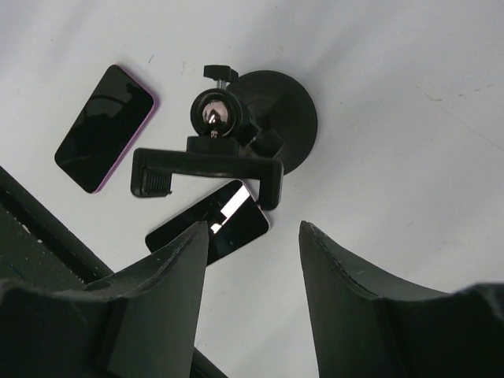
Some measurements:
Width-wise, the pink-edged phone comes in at 69 millimeters.
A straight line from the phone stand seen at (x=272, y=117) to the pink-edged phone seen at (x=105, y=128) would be 195 millimeters long.
